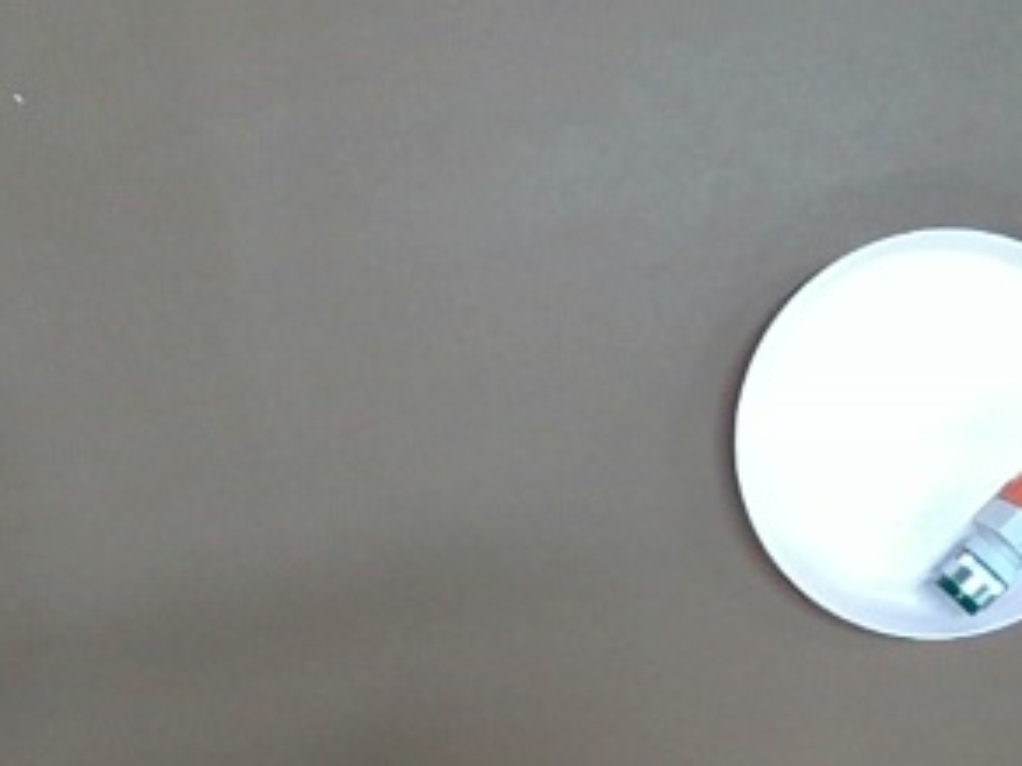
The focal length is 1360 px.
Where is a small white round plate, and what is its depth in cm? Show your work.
Pixel: (943, 362)
Edge pixels: (941, 232), (941, 638)
Size in pixels = 638 - 232 = 406 px
Physical size: about 18.4 cm
Depth = focal length * physical size / size in pixels = 1360 * 18.4 / 406 = 61.6 cm
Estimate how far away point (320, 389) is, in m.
0.626
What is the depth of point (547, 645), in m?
0.641
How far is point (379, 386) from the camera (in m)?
0.625
